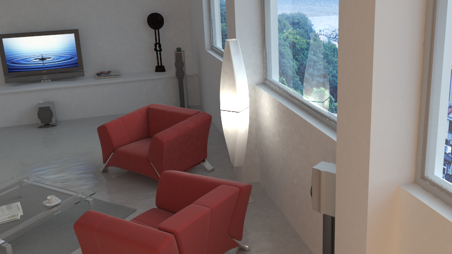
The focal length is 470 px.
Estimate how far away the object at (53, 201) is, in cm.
467.0
